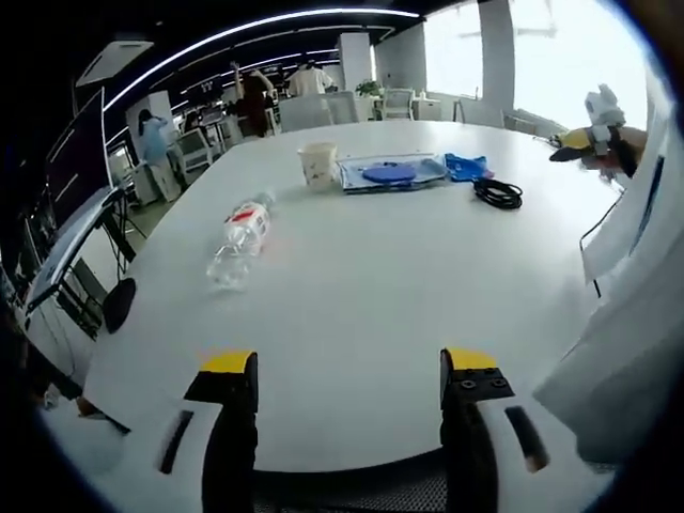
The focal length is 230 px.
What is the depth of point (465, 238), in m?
0.279
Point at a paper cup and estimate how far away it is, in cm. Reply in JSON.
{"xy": [319, 155], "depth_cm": 35.3}
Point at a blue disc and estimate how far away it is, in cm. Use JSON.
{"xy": [402, 171], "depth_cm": 43.1}
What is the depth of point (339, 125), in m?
0.964
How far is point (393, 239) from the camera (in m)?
0.288
